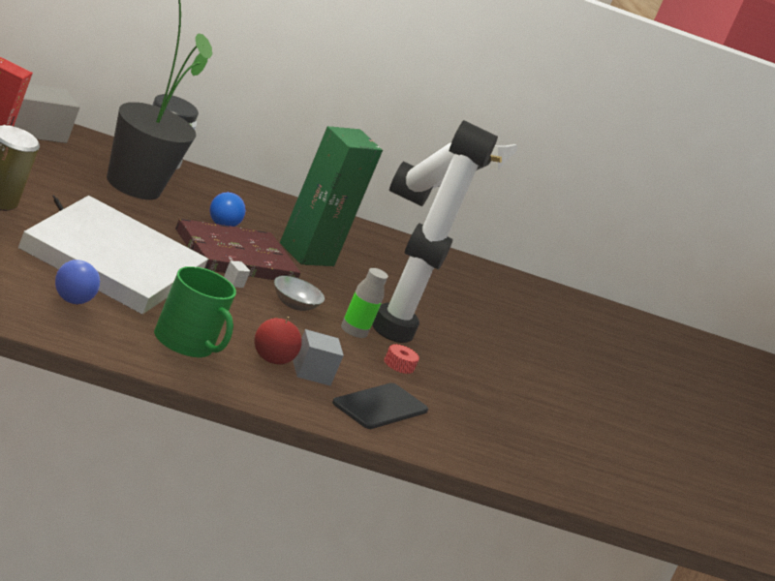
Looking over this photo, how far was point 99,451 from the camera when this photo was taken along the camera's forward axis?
194.23 inches

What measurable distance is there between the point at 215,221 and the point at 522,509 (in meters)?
0.76

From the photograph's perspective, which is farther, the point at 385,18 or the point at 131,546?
the point at 131,546

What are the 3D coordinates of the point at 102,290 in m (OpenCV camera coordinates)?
(-0.417, 0.001, 4.103)

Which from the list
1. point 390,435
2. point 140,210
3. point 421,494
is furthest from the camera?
point 421,494

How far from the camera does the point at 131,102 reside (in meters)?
4.48

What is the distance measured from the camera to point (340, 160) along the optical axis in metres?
4.40

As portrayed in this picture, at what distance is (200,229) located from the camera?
438.9cm

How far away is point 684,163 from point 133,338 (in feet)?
3.88

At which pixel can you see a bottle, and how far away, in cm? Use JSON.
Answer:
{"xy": [365, 304], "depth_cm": 428.1}

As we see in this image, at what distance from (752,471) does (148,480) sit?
1135 millimetres

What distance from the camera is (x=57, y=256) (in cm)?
411.2

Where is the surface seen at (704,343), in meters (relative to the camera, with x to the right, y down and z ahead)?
(0.544, 0.091, 4.822)

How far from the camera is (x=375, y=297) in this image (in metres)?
4.28

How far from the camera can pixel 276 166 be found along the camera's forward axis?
471.8 centimetres

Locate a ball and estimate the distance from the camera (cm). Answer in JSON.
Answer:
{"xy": [227, 209], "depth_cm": 444.5}

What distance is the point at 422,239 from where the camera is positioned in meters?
4.29

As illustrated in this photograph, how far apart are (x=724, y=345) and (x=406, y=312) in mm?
756

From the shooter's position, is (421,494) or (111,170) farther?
(421,494)
